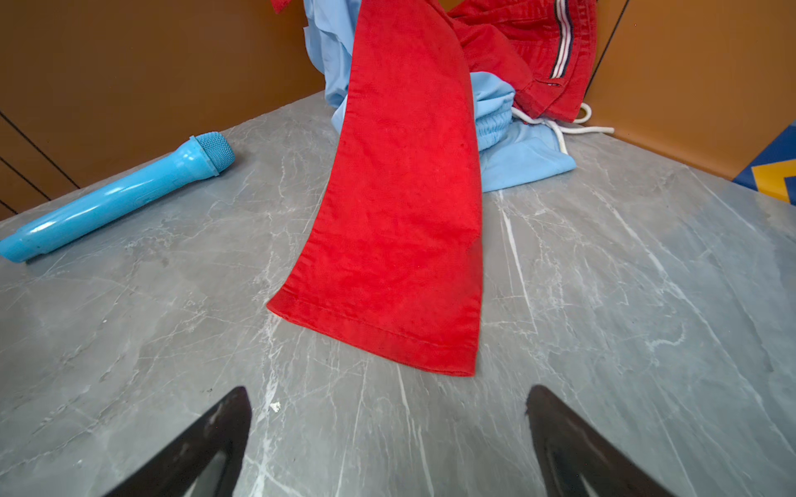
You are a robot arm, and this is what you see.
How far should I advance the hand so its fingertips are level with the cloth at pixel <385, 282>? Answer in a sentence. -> The approach depth from the fingertips to the cloth at pixel <385, 282> is about 0.15 metres.
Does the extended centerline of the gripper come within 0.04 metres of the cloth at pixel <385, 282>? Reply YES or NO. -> NO
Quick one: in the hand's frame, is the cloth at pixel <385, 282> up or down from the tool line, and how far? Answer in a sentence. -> For the arm to point straight at the cloth at pixel <385, 282>, its up/down shift in the gripper frame is 0.06 metres down.
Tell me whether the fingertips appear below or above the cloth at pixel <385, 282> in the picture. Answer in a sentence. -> The fingertips appear below the cloth at pixel <385, 282> in the picture.
